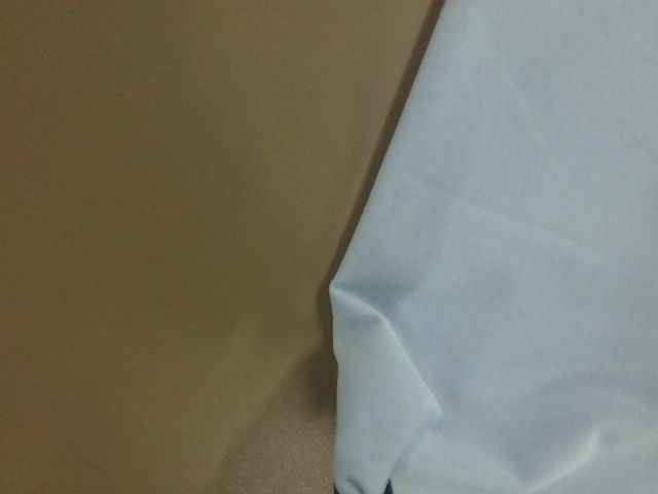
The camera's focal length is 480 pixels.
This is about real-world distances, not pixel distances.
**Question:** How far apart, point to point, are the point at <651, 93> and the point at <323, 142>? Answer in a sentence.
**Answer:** The 3D distance between the point at <651, 93> and the point at <323, 142> comes to 136 mm.

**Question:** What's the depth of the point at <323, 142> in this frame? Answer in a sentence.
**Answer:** From the lens, the point at <323, 142> is about 172 mm away.

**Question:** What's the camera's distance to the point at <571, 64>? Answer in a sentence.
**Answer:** From the viewpoint of this photo, the point at <571, 64> is 185 mm away.

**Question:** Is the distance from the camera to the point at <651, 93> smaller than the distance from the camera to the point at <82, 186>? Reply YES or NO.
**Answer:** NO

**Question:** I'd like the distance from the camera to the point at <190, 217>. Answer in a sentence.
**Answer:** The estimated depth of the point at <190, 217> from the camera is 167 mm.

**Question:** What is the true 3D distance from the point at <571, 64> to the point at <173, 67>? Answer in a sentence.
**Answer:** The segment joining the point at <571, 64> and the point at <173, 67> has a length of 149 mm.

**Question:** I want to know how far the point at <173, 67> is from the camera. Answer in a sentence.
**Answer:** The distance between the lens and the point at <173, 67> is 161 mm.

